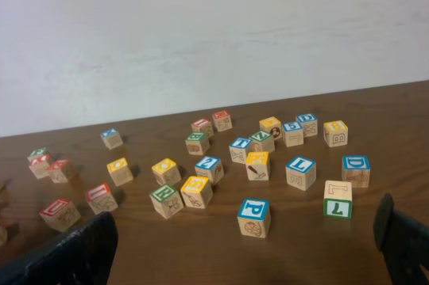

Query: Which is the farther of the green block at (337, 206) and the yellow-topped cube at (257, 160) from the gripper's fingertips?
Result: the yellow-topped cube
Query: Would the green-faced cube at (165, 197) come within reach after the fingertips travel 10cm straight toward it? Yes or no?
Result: no
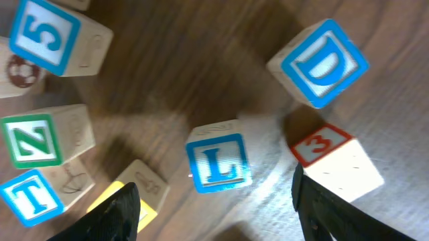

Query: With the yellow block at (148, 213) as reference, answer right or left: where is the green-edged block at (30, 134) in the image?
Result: left
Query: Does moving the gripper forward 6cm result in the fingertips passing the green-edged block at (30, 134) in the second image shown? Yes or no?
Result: yes
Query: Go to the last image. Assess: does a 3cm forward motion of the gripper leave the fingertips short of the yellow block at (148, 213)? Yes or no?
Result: no
